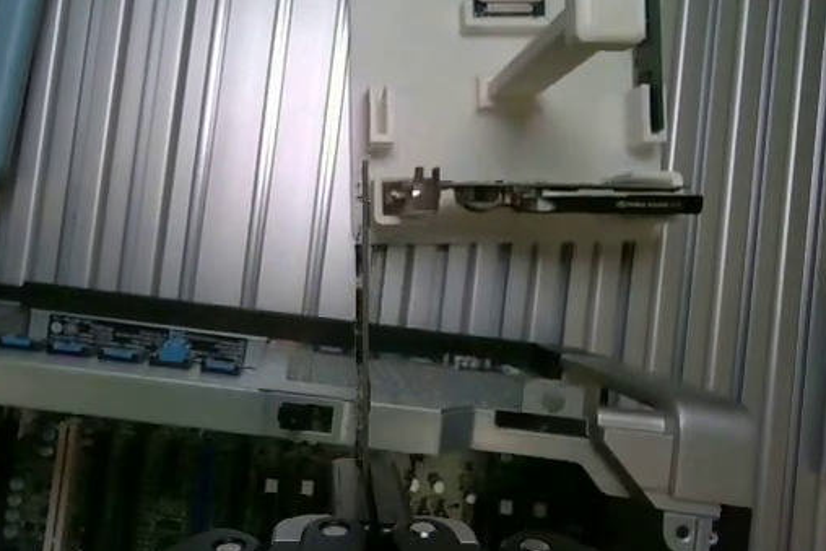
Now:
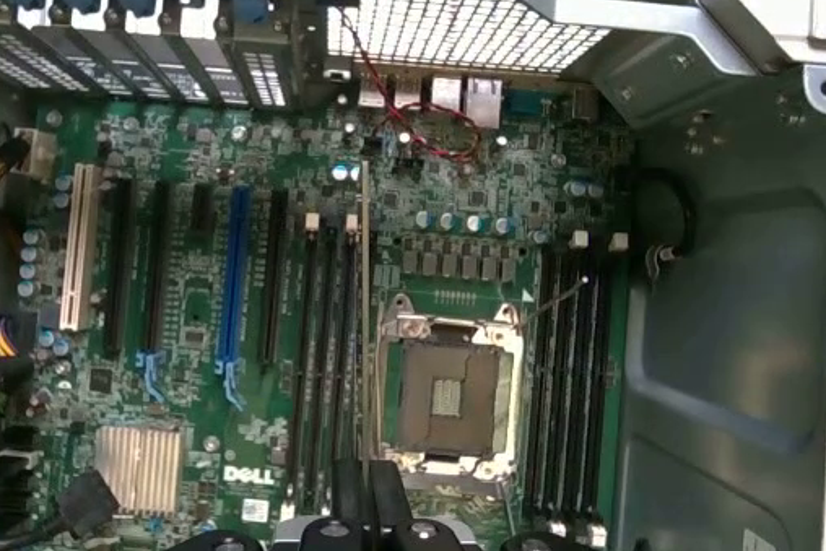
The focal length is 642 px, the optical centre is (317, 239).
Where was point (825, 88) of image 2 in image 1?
[680, 532]
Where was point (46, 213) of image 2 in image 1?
[31, 457]
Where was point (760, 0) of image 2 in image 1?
[632, 457]
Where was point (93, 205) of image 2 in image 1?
[75, 460]
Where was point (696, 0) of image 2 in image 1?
[587, 433]
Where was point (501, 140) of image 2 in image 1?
hidden
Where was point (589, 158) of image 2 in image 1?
hidden
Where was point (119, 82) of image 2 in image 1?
hidden
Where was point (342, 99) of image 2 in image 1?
hidden
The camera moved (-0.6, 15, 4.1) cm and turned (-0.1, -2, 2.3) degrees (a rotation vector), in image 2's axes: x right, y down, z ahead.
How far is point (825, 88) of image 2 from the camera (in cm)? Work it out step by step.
Same point in image 1: (680, 532)
Lens distortion: small
Corrected for the turn = (680, 532) rotated by (0.1, 2, -2.3) degrees = (722, 521)
Shift in y = 521 − 88 = 433 px
Pixels from centre = 521 − 239 = 282 px
Depth = (focal length × move down − pixels from centre × move ahead) ÷ shift = (642 × 15 − 282 × 4.1) ÷ 433 = (9630 − 1156.2) ÷ 433 = 8473.8 ÷ 433 = 19.6 cm
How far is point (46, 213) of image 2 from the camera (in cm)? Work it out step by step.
Same point in image 1: (31, 457)
Lens distortion: small
Corrected for the turn = (31, 457) rotated by (0.1, 2, -2.3) degrees = (66, 463)
Shift in y = 463 − 213 = 250 px
Pixels from centre = 463 − 239 = 224 px
Depth = (focal length × move down − pixels from centre × move ahead) ÷ shift = (642 × 15 − 224 × 4.1) ÷ 250 = (9630 − 918.4) ÷ 250 = 8711.6 ÷ 250 = 34.8 cm
